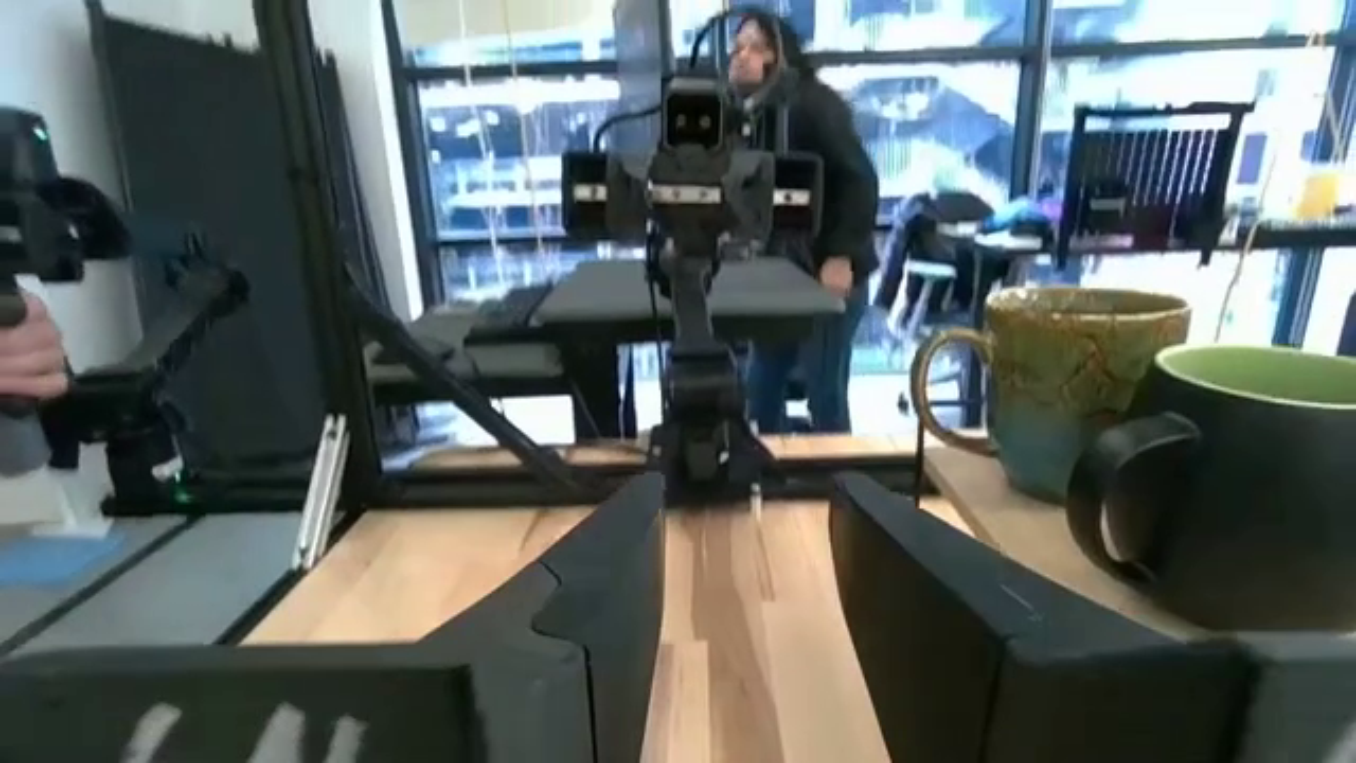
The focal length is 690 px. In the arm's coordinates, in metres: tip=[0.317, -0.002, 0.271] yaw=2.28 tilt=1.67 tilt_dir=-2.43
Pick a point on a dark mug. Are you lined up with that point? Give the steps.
Dark mug: at (1217, 480)
Spot straight below the gripper: below the picture
Gap right in the picture: about 0.189 m
Gap up in the picture: about 0.140 m
Picture right, in the arm's axes = (cos(yaw), sin(yaw)) = (cos(2.28), sin(2.28)) = (-0.651, 0.759)
Picture up, in the arm's axes = (-sin(yaw), cos(yaw)) = (-0.759, -0.651)
Move = gap right * picture right + gap up * picture up = 0.189 * (-0.651, 0.759) + 0.140 * (-0.759, -0.651) = (-0.229, 0.052) m
Target = tip + move = (0.317, -0.002) + (-0.229, 0.052) = (0.088, 0.050) m
Distance to move = sqrt((-0.229)^2 + 0.052^2) = 0.235 m
Lined up (within 0.02 m)? 0.235 >= 0.02, so no
